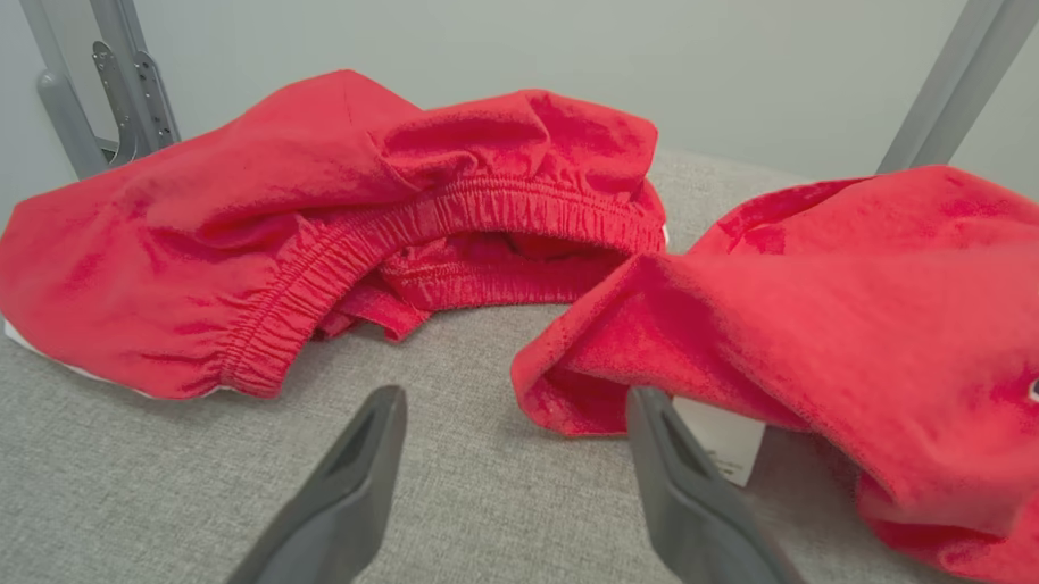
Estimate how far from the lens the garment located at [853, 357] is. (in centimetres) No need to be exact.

Roughly 14 centimetres.

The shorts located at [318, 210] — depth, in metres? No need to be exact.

Roughly 0.19 metres.

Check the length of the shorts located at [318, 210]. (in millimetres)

Roughly 247 millimetres.

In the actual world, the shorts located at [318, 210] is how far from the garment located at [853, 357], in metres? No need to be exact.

Roughly 0.16 metres.

